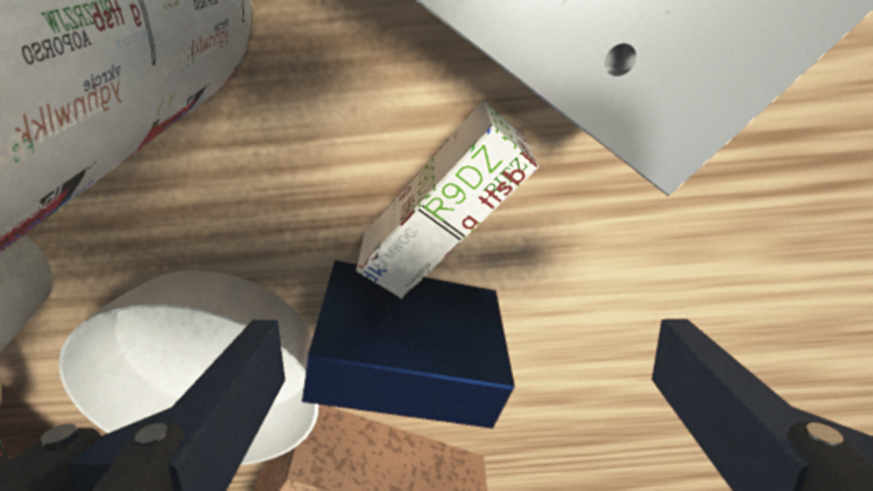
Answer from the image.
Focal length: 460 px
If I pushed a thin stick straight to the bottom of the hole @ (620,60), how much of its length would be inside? 0.008 m
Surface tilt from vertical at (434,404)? 90°
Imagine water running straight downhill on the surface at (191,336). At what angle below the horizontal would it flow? 0°
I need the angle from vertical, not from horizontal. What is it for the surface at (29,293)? 5°
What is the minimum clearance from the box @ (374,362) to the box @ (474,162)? 0.007 m
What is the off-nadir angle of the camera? 34°
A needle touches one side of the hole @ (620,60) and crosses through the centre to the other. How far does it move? 0.007 m
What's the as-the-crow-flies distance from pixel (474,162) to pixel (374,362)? 0.074 m
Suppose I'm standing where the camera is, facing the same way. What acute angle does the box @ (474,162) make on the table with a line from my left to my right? 50°
